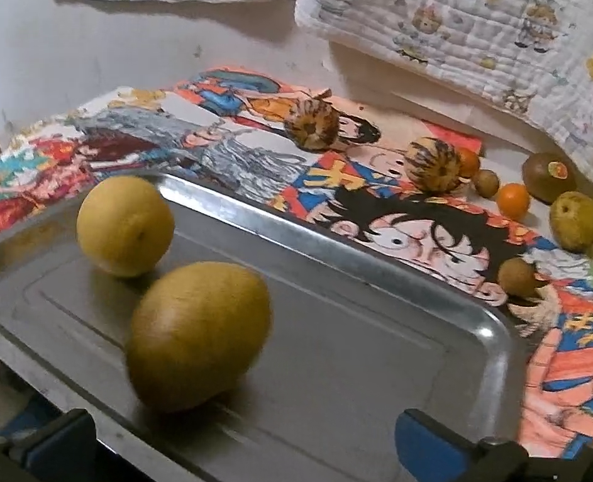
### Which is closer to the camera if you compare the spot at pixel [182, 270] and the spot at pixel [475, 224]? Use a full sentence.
Between the spot at pixel [182, 270] and the spot at pixel [475, 224], the one more in the foreground is the spot at pixel [182, 270].

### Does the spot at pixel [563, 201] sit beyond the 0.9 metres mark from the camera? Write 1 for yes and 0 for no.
0

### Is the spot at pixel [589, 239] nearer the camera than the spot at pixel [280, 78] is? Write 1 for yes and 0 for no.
1

